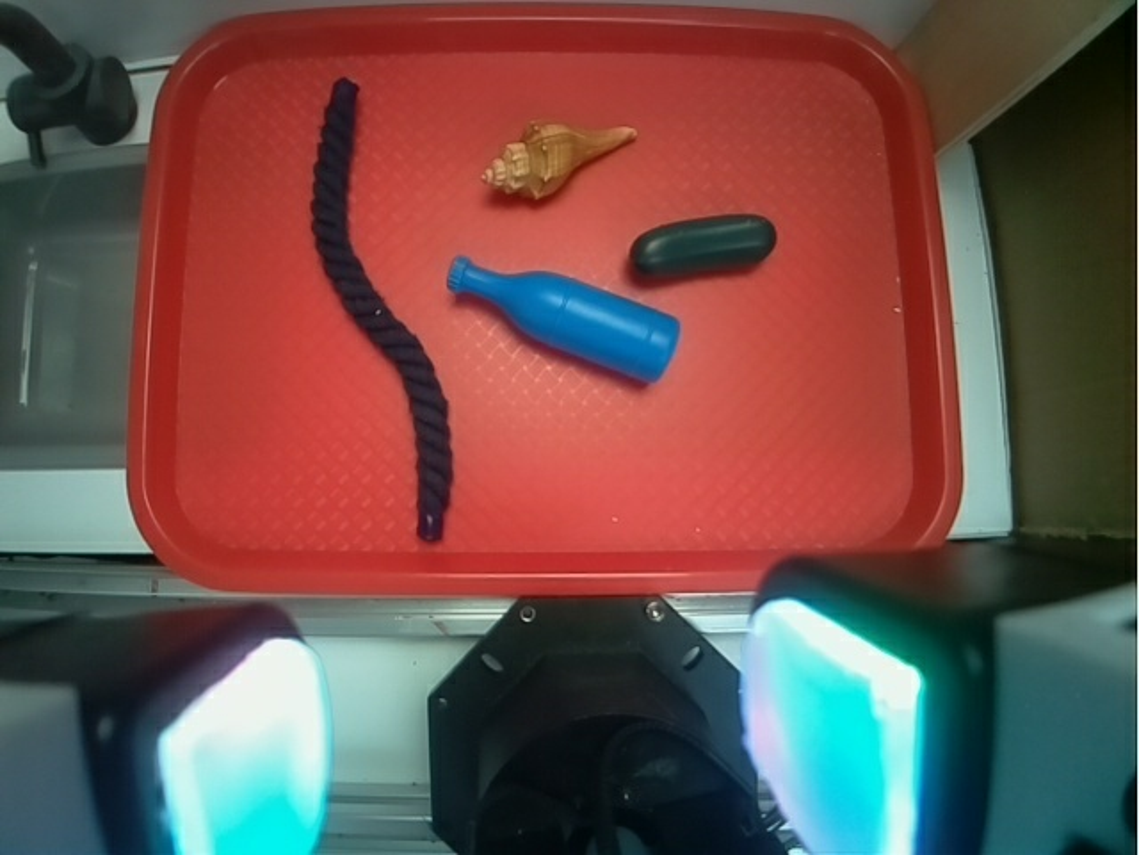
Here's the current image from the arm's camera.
the dark teal capsule width across (inches) = 1
est. length of the dark teal capsule (inches) = 3
lens-to-tan seashell distance (inches) = 11
distance camera to the bright blue bottle (inches) = 11
measured depth of the dark teal capsule (inches) = 11
the red tray depth value (inches) = 12
